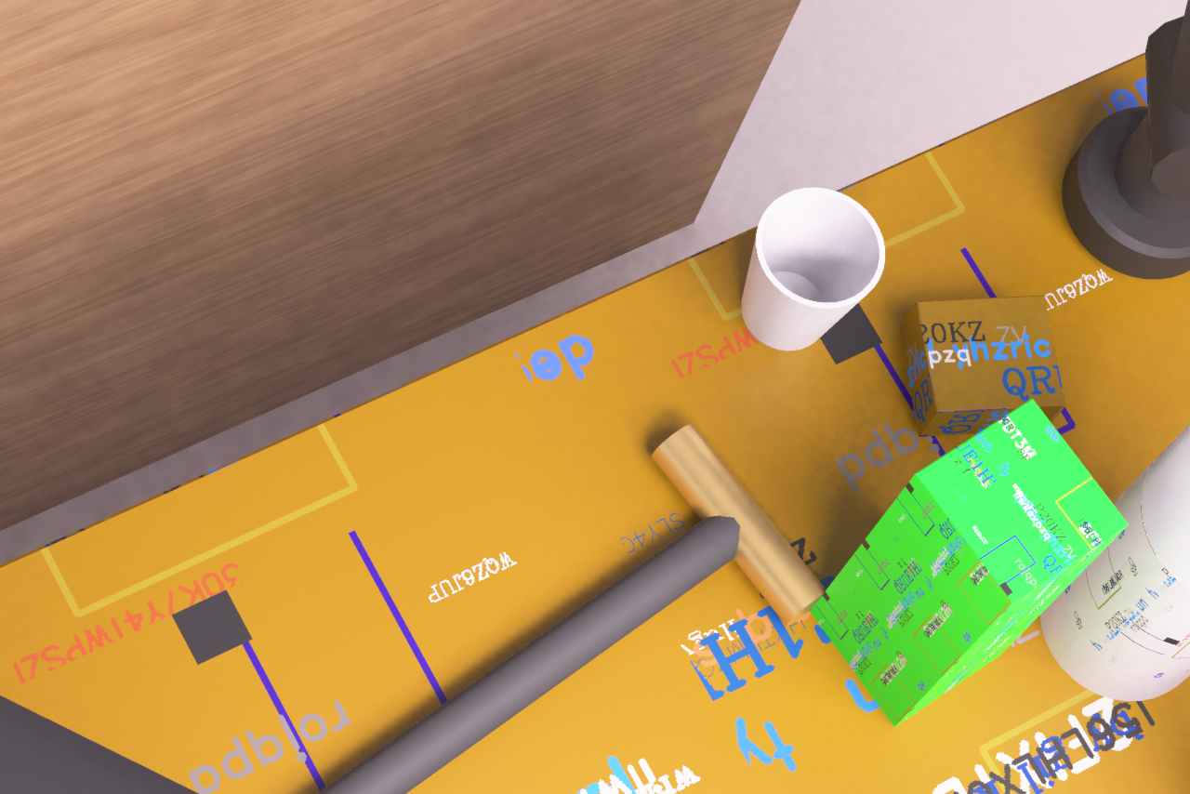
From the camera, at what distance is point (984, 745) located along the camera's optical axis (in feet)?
5.114

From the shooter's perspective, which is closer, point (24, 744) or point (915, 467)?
point (24, 744)

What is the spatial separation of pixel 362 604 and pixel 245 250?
2.100ft

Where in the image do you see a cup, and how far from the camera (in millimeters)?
(811, 264), 1626 millimeters

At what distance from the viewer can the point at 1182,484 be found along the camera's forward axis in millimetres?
1402

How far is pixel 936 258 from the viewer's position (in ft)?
5.446

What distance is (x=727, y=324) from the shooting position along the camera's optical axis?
5.324 ft

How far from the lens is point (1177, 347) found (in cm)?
166.6

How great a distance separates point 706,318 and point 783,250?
0.176 feet

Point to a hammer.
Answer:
(606, 617)

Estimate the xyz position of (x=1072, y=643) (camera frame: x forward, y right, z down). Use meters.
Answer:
(1.559, 0.240, 0.124)

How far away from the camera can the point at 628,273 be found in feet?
8.395

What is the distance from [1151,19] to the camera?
9.011ft

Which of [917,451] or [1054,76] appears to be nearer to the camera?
[917,451]

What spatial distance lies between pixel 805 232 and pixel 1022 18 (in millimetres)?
1177

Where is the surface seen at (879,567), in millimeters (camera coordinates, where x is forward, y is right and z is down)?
(1473, 135, 81)

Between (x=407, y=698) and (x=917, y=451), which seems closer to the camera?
(x=407, y=698)

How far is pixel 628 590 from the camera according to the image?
5.016 ft

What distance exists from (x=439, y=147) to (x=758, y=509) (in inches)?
25.53
